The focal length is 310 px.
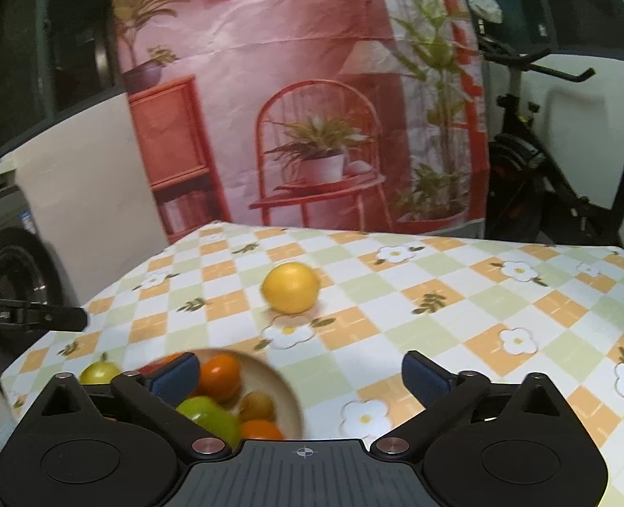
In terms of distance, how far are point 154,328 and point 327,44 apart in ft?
2.96

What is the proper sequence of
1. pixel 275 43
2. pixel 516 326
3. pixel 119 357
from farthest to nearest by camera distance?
pixel 275 43 → pixel 119 357 → pixel 516 326

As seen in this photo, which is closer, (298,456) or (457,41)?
(298,456)

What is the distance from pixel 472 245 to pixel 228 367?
0.38 metres

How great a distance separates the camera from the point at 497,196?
1192 mm

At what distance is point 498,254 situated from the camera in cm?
39.2

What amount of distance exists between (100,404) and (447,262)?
16.19 inches

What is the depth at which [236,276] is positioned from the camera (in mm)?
454

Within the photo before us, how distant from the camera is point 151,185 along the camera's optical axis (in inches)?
32.35

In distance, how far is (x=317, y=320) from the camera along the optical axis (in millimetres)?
328

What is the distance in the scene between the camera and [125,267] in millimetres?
1159

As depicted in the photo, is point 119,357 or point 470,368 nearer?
point 470,368

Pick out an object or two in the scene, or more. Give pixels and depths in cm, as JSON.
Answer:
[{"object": "checked tablecloth", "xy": [442, 323], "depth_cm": 29.0}, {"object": "lemon", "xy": [291, 294], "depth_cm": 32.0}, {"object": "green fruit", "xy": [209, 415], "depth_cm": 15.2}, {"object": "bowl", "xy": [288, 401], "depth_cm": 21.0}]

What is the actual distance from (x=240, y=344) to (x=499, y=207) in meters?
1.31

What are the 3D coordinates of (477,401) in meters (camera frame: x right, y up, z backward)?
(0.046, -0.040, -0.071)

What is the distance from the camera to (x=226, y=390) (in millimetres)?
225

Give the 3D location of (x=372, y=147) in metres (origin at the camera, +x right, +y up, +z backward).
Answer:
(0.198, 0.353, -0.983)

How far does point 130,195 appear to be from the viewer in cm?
106.7
